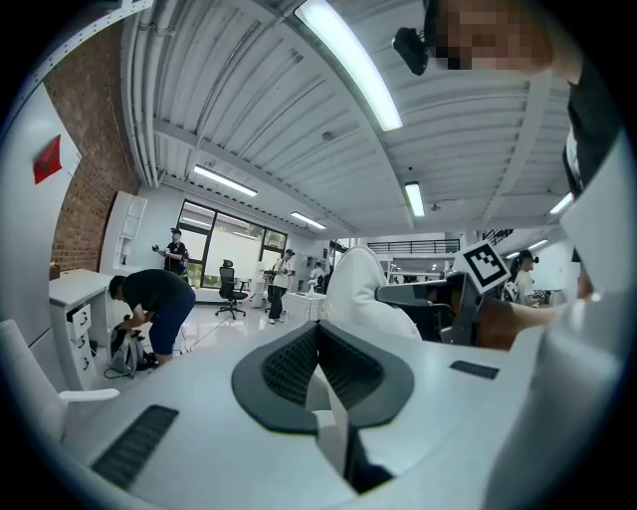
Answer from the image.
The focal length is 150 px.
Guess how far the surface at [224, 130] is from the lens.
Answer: I'd estimate 149 centimeters.
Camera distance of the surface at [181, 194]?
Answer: Estimated at 270 centimeters.
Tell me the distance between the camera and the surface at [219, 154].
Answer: Roughly 177 centimeters.
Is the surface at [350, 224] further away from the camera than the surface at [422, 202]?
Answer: yes
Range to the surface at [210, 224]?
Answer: It's roughly 340 centimeters from the lens.
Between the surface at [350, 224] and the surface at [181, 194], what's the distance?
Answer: About 455 centimeters.
